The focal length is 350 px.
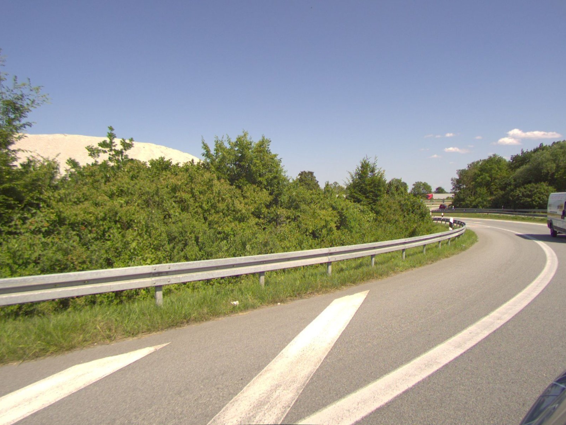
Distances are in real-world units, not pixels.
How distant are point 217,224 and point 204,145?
3.63 m

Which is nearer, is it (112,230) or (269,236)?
(112,230)

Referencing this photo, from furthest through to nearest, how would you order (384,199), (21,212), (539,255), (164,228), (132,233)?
1. (384,199)
2. (539,255)
3. (164,228)
4. (132,233)
5. (21,212)

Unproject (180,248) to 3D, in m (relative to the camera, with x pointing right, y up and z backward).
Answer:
(-2.58, -0.88, -8.87)

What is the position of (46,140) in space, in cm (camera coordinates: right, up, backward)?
(-1884, 556, -2785)

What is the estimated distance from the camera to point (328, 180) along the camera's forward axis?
17166 millimetres

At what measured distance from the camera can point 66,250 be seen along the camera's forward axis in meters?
7.51

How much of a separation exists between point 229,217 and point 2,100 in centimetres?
582

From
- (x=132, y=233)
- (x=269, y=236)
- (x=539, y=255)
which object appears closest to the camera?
(x=132, y=233)

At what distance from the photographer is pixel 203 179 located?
10.7 m

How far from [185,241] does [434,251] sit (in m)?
8.41

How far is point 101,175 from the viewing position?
10102 millimetres

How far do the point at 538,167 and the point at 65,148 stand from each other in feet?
230

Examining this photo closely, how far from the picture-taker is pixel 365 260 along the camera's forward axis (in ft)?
33.9

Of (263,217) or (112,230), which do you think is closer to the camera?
(112,230)

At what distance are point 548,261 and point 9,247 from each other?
536 inches

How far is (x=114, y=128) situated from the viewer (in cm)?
1122

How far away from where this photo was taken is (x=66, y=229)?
7578mm

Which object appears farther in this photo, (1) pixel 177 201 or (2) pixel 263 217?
(2) pixel 263 217

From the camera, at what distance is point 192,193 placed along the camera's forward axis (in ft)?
39.0

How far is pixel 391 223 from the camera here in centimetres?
1854

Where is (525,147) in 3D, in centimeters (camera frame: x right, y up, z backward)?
(4908, 1273, -7116)

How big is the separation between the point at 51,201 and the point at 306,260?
5500 millimetres
